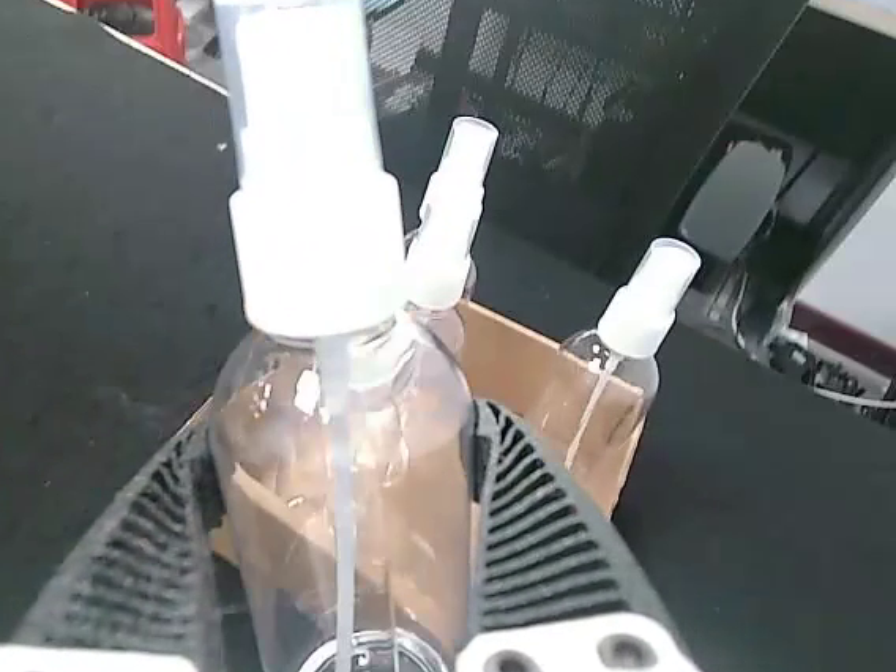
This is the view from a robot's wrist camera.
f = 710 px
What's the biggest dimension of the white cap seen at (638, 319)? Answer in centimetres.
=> Best guess, 4.5 centimetres.
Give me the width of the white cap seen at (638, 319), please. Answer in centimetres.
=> 1.8 centimetres wide.
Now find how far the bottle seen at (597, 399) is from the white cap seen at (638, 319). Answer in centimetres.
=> Close to 4.1 centimetres.
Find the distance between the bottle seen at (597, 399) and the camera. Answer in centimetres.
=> 28.5 centimetres, roughly.
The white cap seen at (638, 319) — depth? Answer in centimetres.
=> About 26.0 centimetres from the camera.
